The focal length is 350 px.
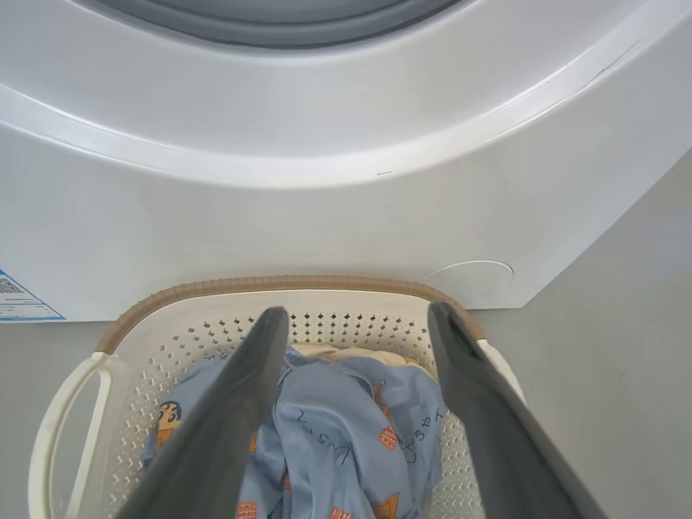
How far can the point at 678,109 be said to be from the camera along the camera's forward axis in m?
0.195

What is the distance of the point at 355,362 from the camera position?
0.319 m

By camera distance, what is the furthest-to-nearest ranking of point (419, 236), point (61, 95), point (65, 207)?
point (419, 236) > point (65, 207) > point (61, 95)

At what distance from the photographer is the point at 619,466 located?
13.88 inches

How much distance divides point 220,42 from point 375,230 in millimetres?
158

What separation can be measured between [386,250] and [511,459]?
0.244 m

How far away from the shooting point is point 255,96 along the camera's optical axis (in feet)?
0.643

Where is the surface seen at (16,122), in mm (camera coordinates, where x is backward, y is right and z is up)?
(-186, -171, 72)

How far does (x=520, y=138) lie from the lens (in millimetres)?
210

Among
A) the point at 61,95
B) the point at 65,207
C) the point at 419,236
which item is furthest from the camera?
the point at 419,236

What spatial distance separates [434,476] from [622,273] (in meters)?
0.423

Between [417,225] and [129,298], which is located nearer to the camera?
[417,225]

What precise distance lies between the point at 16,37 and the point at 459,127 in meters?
0.228

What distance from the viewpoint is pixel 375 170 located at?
0.235m

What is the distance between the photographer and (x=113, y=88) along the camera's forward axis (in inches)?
7.28

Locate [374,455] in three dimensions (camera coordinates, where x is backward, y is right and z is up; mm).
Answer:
(-254, 20, -139)

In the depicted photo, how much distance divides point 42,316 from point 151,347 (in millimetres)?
160

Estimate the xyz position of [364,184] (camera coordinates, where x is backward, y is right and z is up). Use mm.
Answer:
(-237, 12, 50)

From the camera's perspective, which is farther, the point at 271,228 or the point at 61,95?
the point at 271,228

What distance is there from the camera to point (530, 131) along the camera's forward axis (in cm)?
20.6

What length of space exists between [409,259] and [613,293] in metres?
0.362

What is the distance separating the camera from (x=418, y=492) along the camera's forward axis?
0.927 ft
